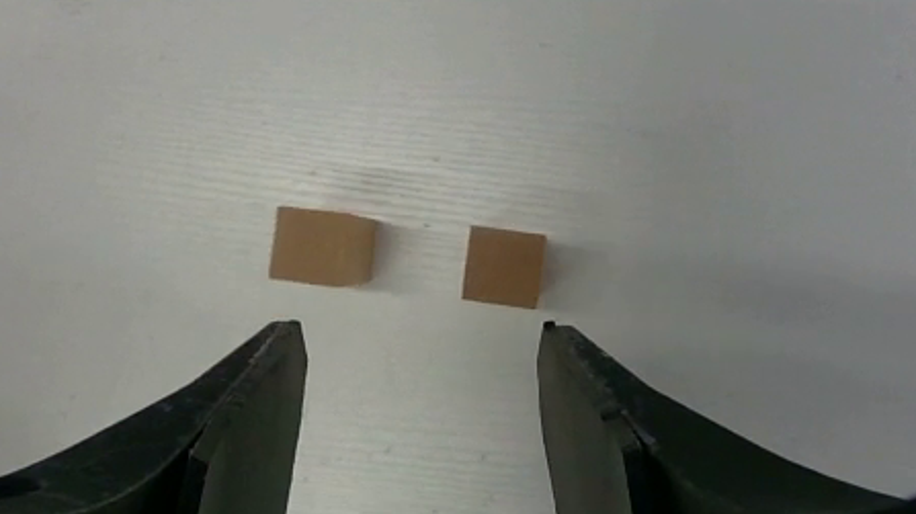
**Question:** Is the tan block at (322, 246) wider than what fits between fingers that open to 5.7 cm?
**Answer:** No.

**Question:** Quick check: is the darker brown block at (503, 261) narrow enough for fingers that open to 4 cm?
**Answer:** Yes.

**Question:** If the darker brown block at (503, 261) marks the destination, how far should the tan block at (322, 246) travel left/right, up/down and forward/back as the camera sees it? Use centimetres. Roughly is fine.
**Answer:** 6 right, 0 down, 0 forward

